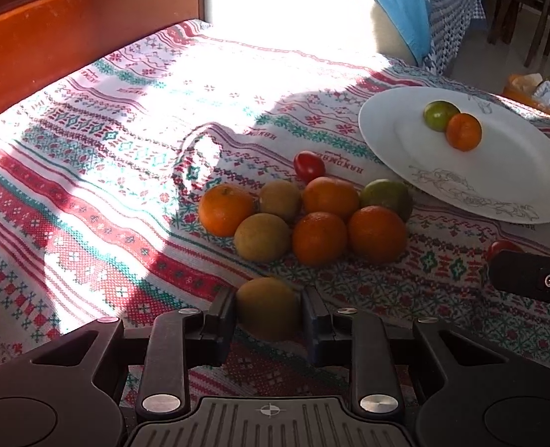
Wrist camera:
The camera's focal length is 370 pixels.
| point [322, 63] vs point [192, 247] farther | point [322, 63] |
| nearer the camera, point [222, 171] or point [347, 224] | point [347, 224] |
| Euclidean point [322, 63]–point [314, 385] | 35 centimeters |
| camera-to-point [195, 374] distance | 15 centimeters |
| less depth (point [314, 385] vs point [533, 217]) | point [314, 385] |
